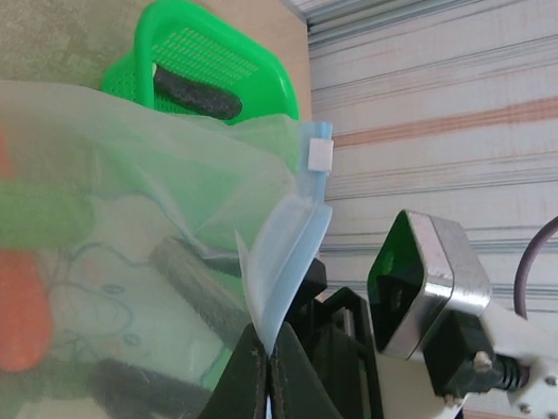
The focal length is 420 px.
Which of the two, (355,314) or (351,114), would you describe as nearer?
(355,314)

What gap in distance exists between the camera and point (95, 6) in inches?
15.05

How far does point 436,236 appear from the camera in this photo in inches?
5.86

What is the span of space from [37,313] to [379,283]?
0.242 m

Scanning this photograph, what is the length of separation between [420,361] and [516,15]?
0.777 meters

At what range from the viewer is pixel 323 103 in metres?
0.881

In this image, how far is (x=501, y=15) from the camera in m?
0.724

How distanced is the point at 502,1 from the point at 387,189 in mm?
381

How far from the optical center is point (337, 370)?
6.44 inches

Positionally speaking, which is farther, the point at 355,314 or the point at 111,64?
the point at 111,64

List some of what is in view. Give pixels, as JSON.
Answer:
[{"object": "zipper", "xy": [291, 249]}]

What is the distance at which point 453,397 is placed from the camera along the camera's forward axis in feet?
0.425

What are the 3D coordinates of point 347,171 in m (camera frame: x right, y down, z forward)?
(0.139, -0.078, 0.854)

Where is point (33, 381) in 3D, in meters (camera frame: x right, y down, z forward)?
(-0.171, 0.119, 0.281)

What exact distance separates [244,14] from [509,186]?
0.523 metres

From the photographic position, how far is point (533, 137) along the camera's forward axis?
70.2 cm

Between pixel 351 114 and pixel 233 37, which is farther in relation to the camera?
pixel 351 114

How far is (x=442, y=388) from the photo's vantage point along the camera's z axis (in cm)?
12.8
